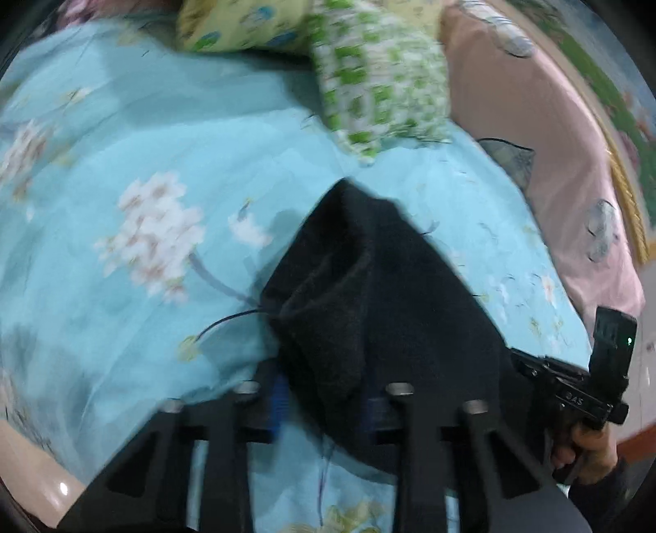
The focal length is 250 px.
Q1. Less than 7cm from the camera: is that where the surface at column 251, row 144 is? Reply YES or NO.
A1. NO

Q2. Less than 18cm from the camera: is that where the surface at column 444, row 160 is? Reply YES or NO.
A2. NO

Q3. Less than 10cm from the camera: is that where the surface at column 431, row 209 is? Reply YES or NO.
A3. NO

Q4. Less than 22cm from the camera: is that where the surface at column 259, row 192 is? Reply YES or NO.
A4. YES

